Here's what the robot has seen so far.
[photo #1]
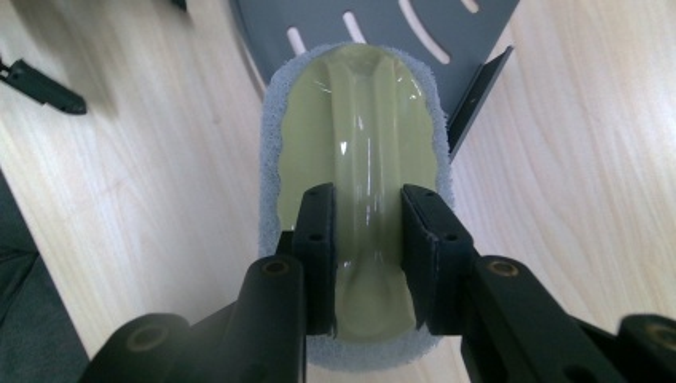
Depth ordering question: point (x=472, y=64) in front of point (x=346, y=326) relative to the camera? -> no
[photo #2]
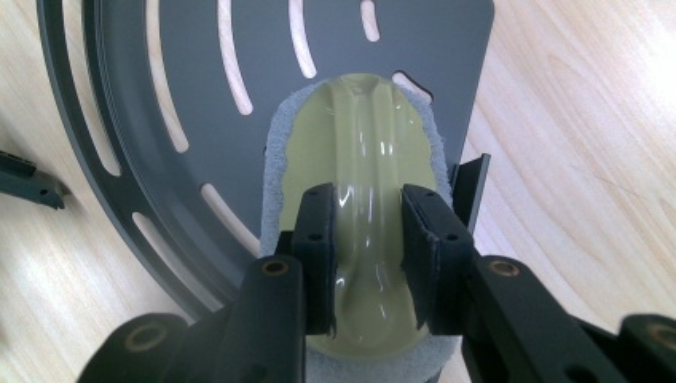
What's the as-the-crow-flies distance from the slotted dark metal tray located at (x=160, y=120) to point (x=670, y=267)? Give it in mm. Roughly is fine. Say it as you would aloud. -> two hundred ninety-one millimetres
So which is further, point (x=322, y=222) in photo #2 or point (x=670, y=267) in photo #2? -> point (x=670, y=267) in photo #2
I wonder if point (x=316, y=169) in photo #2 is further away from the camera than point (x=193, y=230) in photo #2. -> no
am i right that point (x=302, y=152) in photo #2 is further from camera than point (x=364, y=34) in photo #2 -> no
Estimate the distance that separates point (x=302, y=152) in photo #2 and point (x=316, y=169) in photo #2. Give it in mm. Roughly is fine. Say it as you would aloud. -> eleven millimetres
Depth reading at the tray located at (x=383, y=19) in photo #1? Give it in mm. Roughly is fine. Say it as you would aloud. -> two hundred thirty-nine millimetres
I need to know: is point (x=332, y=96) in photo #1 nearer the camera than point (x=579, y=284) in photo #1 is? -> yes
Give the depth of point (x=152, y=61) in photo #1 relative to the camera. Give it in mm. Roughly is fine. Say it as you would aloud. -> two hundred thirty-eight millimetres
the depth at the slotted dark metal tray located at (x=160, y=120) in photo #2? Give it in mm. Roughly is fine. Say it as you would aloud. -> one hundred eighty-seven millimetres
